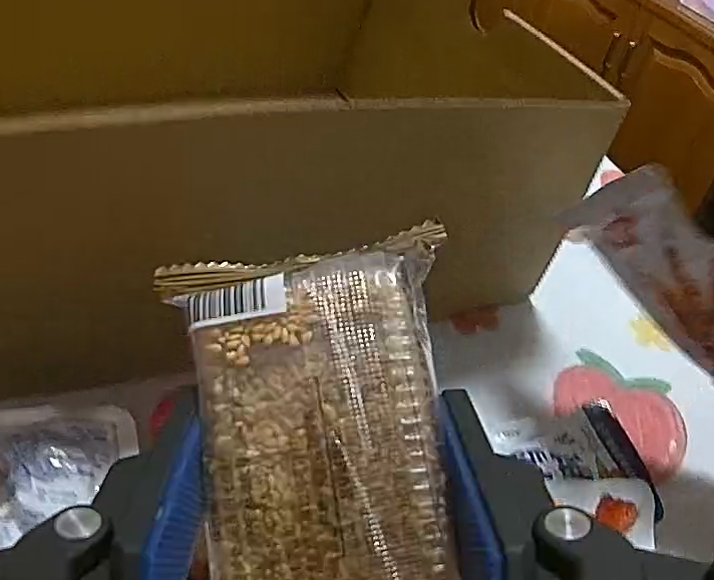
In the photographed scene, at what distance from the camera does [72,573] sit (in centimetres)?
6.7

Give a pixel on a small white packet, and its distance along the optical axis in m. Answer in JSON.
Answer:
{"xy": [53, 456], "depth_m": 0.189}

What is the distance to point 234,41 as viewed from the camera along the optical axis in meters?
0.382

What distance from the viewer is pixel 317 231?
8.42 inches

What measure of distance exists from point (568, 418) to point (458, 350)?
6.1cm

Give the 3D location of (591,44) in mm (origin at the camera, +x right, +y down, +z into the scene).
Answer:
(632, -641, 1468)

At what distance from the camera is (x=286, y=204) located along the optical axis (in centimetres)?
19.7

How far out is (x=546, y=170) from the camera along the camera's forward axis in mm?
244

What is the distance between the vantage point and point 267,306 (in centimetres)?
11.4

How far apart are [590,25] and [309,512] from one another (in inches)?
65.55

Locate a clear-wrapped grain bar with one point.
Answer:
(324, 456)

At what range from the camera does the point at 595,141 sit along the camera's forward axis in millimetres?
245

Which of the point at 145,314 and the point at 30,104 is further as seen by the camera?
the point at 30,104

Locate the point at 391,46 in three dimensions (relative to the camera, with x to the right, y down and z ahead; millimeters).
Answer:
(24, -161, 389)

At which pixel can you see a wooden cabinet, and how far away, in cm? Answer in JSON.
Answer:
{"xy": [665, 64], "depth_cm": 128.2}

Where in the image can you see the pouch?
[675,275]

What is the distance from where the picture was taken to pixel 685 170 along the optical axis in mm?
1314

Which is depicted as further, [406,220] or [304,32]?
[304,32]

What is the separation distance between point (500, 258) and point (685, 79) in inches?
50.68

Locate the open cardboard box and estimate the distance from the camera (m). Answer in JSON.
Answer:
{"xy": [214, 225], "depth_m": 0.191}

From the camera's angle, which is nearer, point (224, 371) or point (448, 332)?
point (224, 371)

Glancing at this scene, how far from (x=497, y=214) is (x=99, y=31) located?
266mm
